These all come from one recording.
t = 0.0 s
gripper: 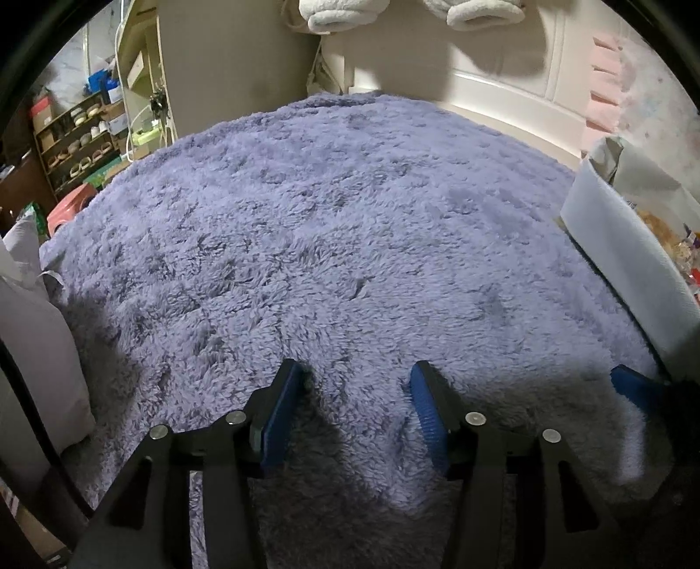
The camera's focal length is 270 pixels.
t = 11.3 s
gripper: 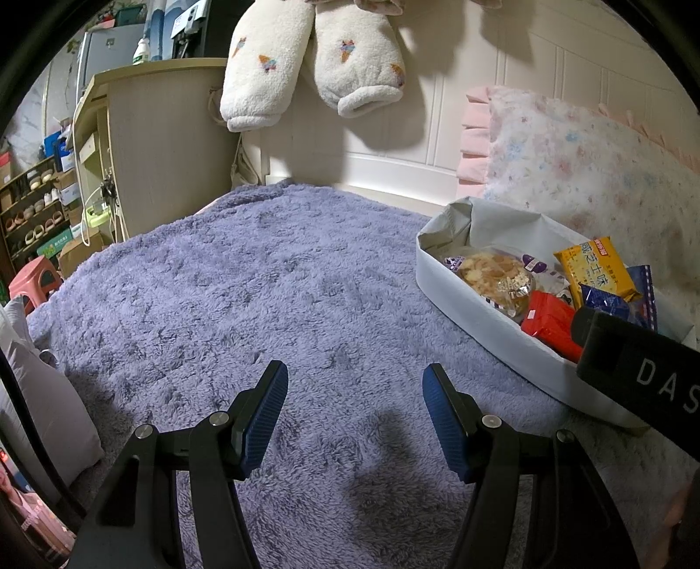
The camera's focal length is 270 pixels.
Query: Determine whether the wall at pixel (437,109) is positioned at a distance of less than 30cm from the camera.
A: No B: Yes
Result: A
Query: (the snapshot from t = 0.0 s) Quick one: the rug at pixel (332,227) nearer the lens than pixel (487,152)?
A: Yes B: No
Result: A
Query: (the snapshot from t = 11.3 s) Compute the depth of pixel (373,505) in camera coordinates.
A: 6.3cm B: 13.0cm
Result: B
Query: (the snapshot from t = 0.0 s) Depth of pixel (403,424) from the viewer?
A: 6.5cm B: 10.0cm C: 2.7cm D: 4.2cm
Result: B
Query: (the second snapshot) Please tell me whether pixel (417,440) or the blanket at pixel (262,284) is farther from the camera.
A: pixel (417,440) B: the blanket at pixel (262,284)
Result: B
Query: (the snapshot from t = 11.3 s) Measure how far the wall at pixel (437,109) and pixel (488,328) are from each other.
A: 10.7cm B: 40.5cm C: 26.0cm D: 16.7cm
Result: B
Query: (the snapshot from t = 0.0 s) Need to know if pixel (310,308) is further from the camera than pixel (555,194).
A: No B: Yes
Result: A
